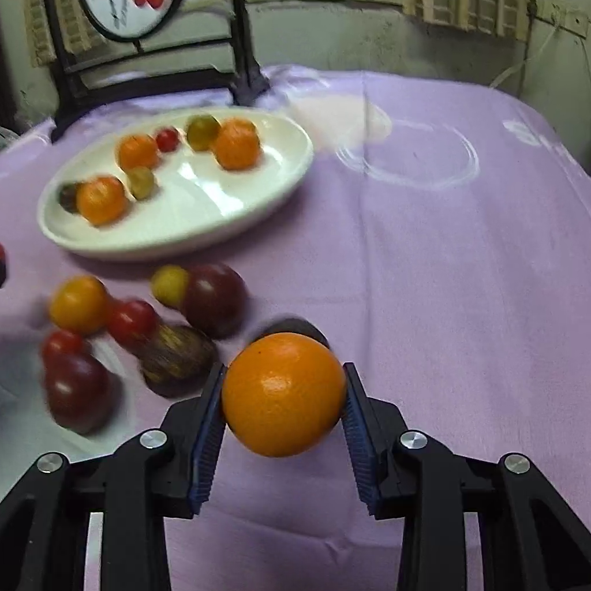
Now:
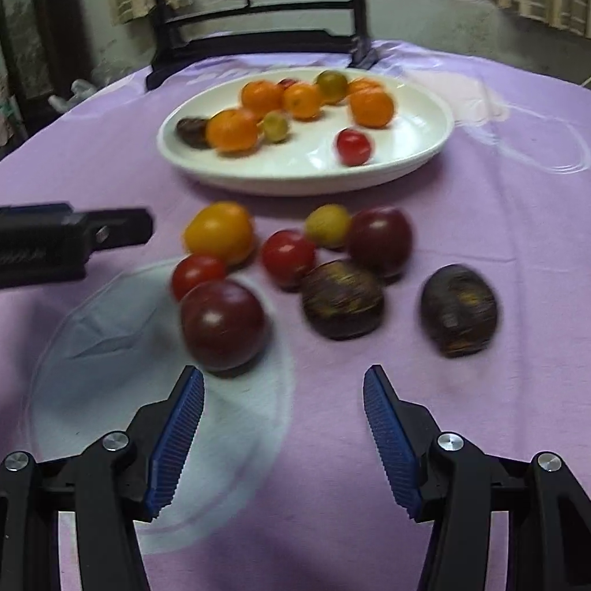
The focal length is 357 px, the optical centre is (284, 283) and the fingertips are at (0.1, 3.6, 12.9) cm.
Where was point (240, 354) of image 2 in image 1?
[88, 418]
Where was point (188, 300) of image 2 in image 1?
[50, 371]
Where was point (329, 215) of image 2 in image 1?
[170, 278]
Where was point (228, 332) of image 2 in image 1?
[76, 400]
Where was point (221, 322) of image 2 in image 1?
[71, 392]
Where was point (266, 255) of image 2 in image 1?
[113, 325]
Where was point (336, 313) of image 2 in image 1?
[163, 377]
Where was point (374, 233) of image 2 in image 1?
[204, 295]
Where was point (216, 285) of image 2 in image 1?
[71, 357]
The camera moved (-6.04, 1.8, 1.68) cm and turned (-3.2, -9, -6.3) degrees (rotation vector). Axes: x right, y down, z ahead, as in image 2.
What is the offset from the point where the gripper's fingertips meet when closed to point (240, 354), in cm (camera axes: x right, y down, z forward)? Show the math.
In image 1: (88, 418)
Lens distortion: too large to triangulate
Depth ≈ 15.0 cm
Right of the camera = (x - centre x) · depth / focal length = (240 - 284) · 15.0 / 357 = -1.8 cm
Down from the camera = (y - centre y) · depth / focal length = (354 - 283) · 15.0 / 357 = 3.0 cm
From the fingertips = (right, down, depth) - fingertips = (-1.8, 3.0, 15.0) - (0.1, 3.6, 12.9) = (-1.9, -0.6, 2.1) cm
Would closing now pinch that exact spot? no
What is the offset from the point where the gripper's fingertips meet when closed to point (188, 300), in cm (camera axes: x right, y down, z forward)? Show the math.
In image 1: (50, 371)
Lens distortion: too large to triangulate
Depth ≈ 15.5 cm
Right of the camera = (x - centre x) · depth / focal length = (188 - 284) · 15.5 / 357 = -4.2 cm
Down from the camera = (y - centre y) · depth / focal length = (300 - 283) · 15.5 / 357 = 0.7 cm
From the fingertips = (right, down, depth) - fingertips = (-4.2, 0.7, 15.5) - (0.1, 3.6, 12.9) = (-4.3, -2.9, 2.6) cm
Would closing now pinch that exact spot? no
